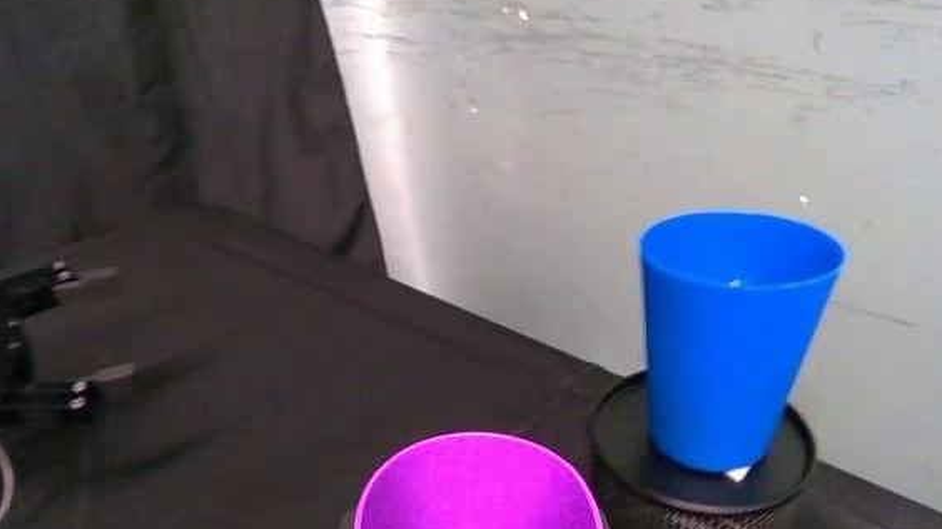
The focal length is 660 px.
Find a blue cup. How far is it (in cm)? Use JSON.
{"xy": [720, 379], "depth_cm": 21.6}
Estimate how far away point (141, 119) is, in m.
0.771
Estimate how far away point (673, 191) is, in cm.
65.9
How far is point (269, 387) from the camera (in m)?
0.480
